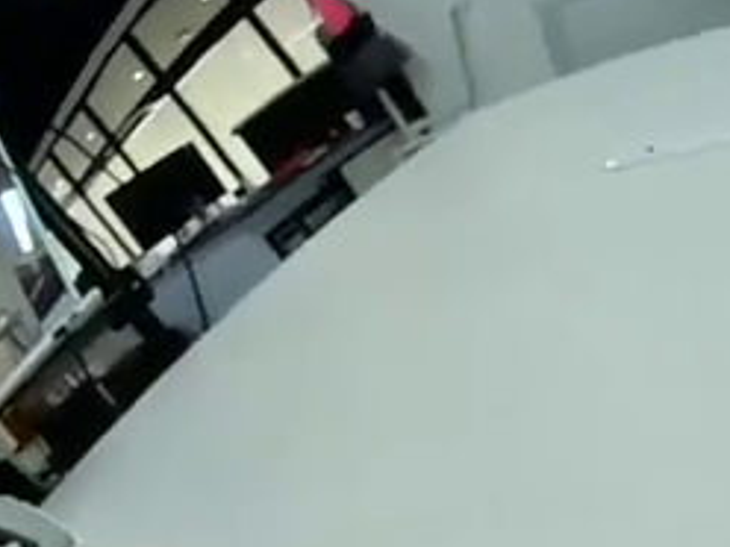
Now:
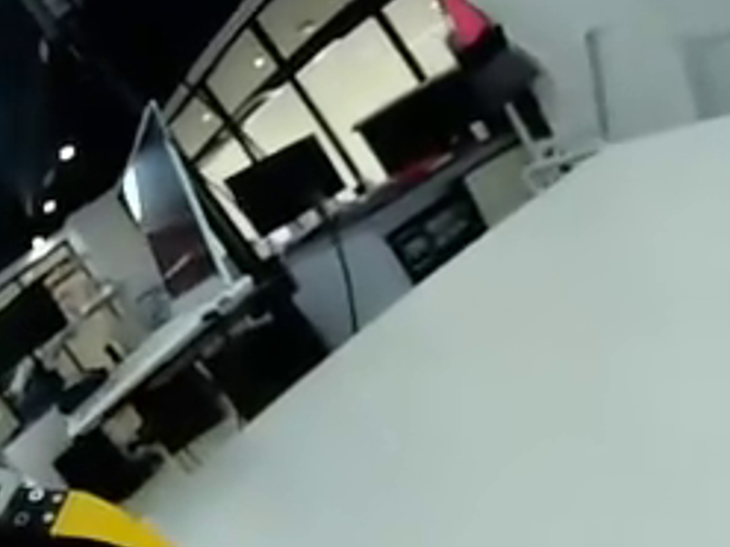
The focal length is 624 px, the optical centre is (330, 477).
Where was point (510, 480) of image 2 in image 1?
[312, 448]
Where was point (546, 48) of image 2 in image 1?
[413, 30]
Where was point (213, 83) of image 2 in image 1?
[94, 102]
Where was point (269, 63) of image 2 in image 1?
[147, 76]
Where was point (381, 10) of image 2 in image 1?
[252, 11]
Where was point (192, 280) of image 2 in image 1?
[50, 301]
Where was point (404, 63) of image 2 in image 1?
[280, 62]
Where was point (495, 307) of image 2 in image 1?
[332, 283]
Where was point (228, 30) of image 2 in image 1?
[103, 47]
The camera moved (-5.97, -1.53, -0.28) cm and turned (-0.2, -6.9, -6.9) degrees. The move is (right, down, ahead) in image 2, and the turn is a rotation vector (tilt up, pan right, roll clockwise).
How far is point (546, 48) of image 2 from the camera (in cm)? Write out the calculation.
In image 1: (413, 30)
Lens distortion: too large to triangulate
Depth ≈ 162.8 cm
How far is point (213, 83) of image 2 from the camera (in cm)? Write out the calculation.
In image 1: (94, 102)
Lens distortion: too large to triangulate
Depth ≈ 355.8 cm
